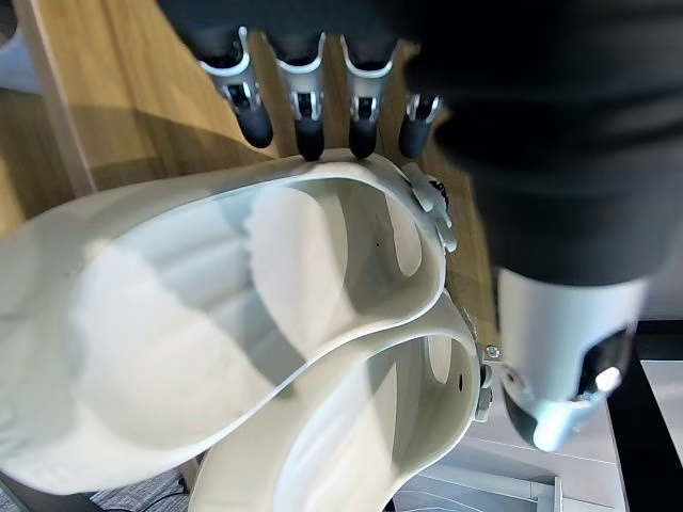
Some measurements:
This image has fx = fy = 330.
[request] Please report the distance between the lens and pixel (x=102, y=333). Answer in mm.
[reply] 128
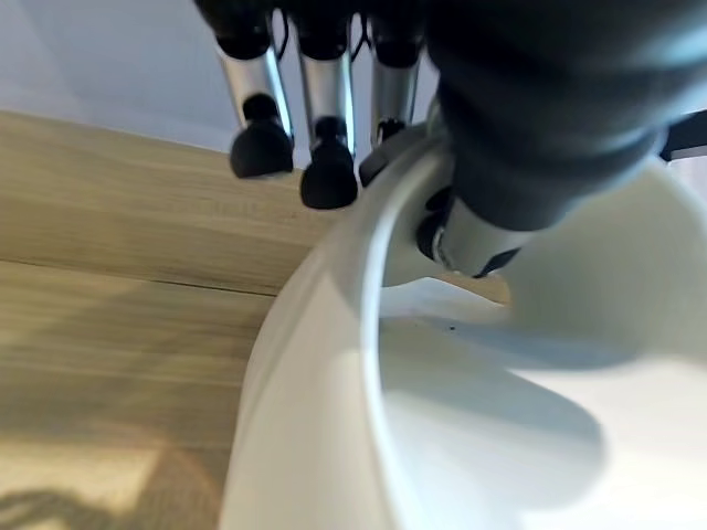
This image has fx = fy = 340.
[request] Please report the distance between the lens and pixel (x=424, y=167). Answer in mm.
[reply] 89
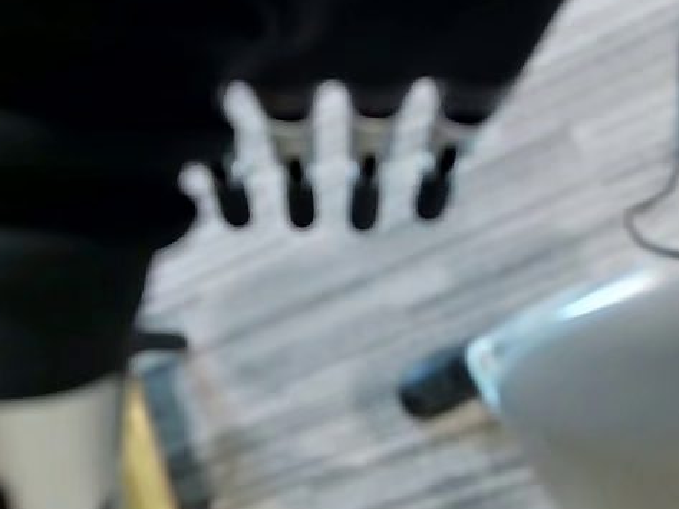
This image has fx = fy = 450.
[request] Please report the distance between the lens and pixel (x=147, y=475). Answer in mm.
[reply] 511
